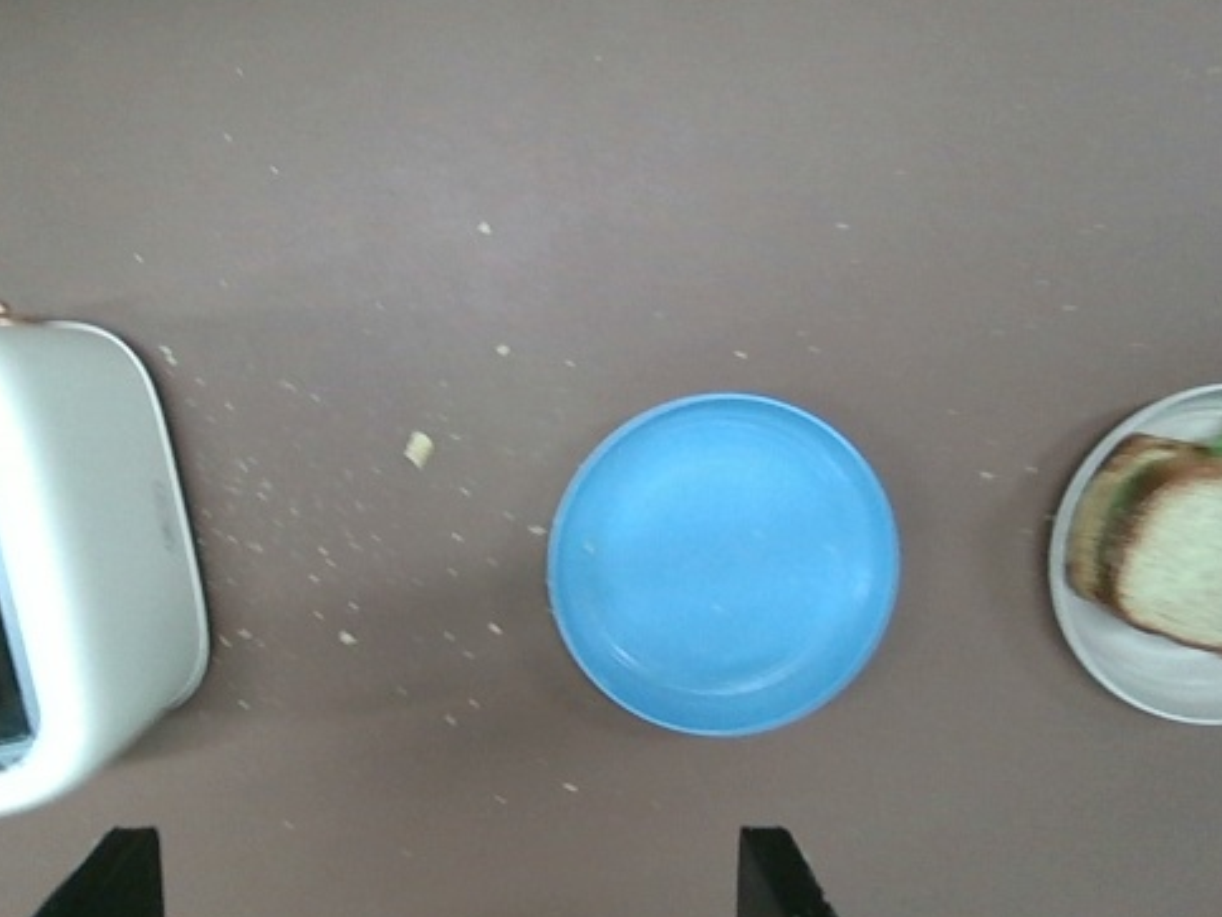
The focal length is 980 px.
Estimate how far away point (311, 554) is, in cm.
58.4
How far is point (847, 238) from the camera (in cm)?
56.0
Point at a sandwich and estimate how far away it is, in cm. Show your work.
Position in the image: (1190, 531)
Edge pixels: (1191, 443), (1191, 645)
Span in pixels = 645 − 443 = 202 px
True span ≈ 11.4 cm
Distance from the camera = focal length × true span / span in pixels = 980 × 11.4 / 202 = 55.3 cm
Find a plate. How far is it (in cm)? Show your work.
Position in the image: (723, 557)
Edge pixels: (549, 565), (897, 565)
Span in pixels = 897 − 549 = 348 px
True span ≈ 20.0 cm
Distance from the camera = focal length × true span / span in pixels = 980 × 20.0 / 348 = 56.3 cm
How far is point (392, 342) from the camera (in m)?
0.57
